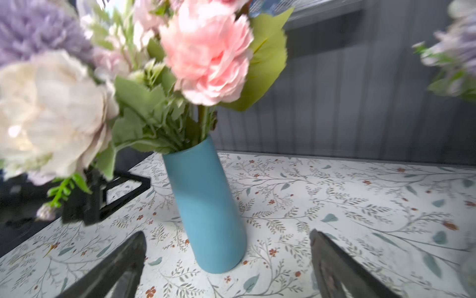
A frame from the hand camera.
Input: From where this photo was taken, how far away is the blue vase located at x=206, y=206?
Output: ~0.238m
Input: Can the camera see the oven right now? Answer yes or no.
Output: no
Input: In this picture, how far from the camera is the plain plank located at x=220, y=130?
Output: This photo doesn't show any plain plank.
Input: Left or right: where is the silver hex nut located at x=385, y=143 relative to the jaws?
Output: I can't see the silver hex nut here.
